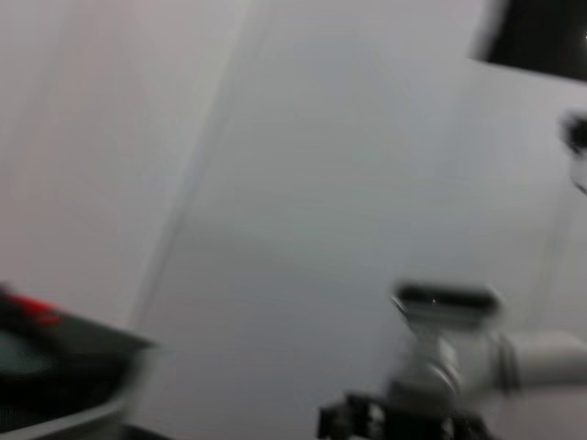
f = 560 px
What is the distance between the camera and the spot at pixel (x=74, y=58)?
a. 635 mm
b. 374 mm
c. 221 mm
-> a.
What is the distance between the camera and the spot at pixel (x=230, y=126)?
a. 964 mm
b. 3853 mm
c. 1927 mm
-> a.
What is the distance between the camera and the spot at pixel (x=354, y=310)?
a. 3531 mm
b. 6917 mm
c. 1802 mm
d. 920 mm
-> d.
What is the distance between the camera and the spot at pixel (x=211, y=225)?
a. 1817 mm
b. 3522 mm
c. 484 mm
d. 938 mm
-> d.
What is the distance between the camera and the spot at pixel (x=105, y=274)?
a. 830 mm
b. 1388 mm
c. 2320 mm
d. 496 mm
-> a.
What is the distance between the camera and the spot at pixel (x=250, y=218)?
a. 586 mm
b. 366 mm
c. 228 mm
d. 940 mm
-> d.
